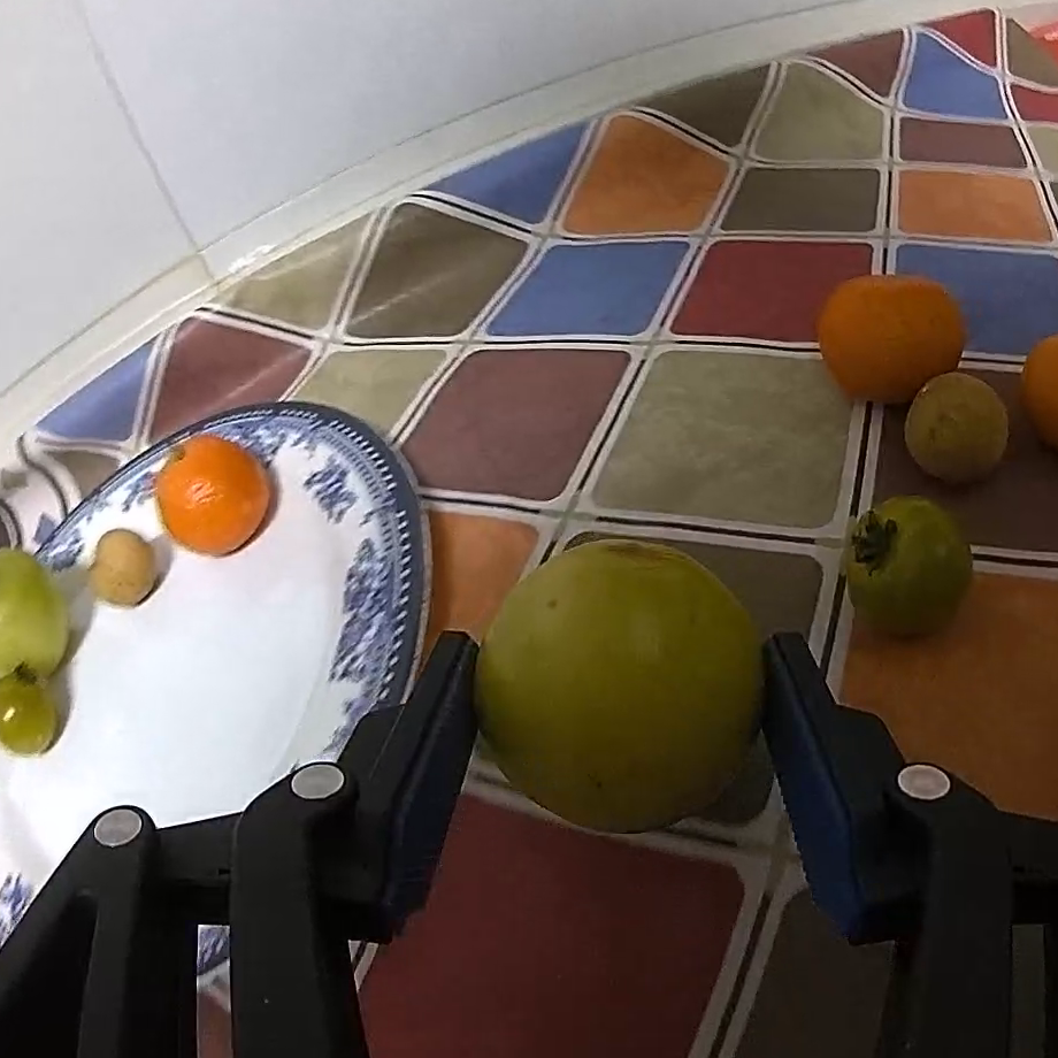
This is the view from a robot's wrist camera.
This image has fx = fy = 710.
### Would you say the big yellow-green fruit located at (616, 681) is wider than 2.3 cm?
yes

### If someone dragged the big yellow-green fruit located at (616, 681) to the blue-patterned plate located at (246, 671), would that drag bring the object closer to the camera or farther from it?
farther

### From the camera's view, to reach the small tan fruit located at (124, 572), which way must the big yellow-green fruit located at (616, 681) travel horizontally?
left

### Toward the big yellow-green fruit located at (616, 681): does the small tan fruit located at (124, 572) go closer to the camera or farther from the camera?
closer

